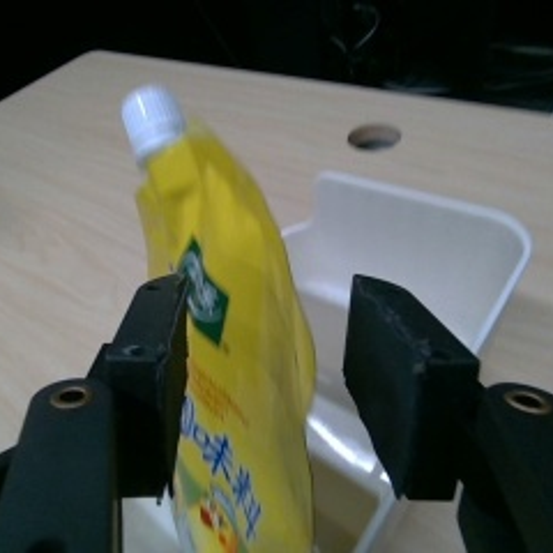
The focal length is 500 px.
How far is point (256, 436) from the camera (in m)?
0.133
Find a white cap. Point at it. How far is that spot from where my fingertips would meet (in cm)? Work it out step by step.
Where the fingertips would meet: at (257, 305), depth ≈ 11.2 cm
White cap: at (153, 116), depth ≈ 16.2 cm
Forward = object depth − fingertip depth = 16.2 − 11.2 = 5.0 cm
Right of the fingertips ≈ -3.0 cm
Down from the fingertips ≈ -5.8 cm
Total distance = √(forward² + right² + down²) = √(5.0² + (-3.0)² + (-5.8)²) = 8.2 cm
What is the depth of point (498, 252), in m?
0.250
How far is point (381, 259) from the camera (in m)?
0.309
